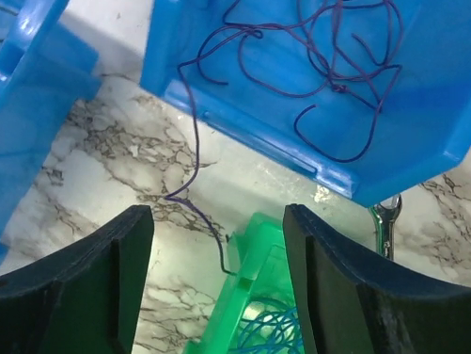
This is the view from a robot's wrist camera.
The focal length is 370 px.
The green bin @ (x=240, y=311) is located 8 cm from the end effector's fingertips.
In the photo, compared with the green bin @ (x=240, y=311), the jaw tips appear higher.
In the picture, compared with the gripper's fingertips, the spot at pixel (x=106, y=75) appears higher.
